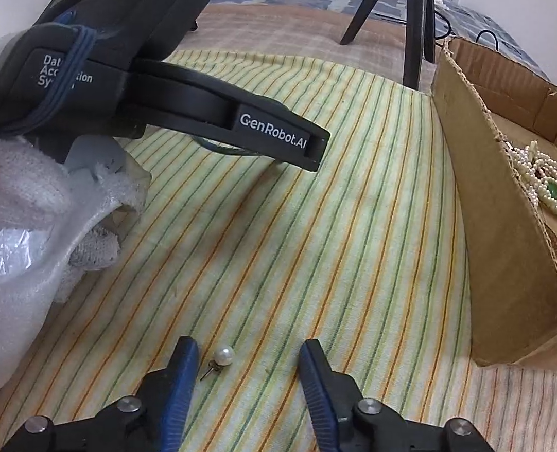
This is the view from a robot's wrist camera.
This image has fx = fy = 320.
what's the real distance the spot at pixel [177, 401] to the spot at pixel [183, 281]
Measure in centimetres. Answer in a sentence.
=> The actual distance between the spot at pixel [177, 401] and the spot at pixel [183, 281] is close to 6.4 cm.
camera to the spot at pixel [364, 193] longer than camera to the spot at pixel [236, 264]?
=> yes
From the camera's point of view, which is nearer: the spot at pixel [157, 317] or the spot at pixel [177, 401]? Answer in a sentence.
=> Of the spot at pixel [157, 317] and the spot at pixel [177, 401], the camera is closer to the spot at pixel [177, 401].
